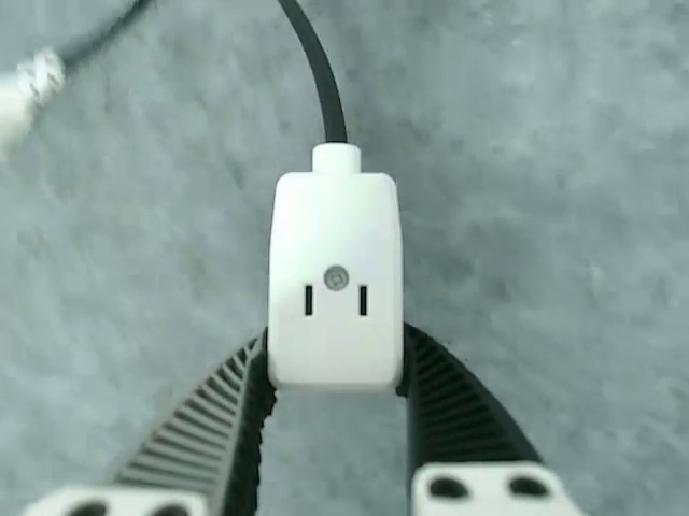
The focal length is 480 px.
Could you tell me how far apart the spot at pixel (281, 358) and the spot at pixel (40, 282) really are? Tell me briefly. My estimate is 11.2 cm.
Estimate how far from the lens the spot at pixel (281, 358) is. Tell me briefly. Close to 10.7 cm.
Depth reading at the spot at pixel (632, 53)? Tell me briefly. That's 17.1 cm.
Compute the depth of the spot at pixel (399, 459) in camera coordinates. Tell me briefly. Roughly 16.4 cm from the viewpoint.
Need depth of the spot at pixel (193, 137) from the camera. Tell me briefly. Around 17.2 cm.
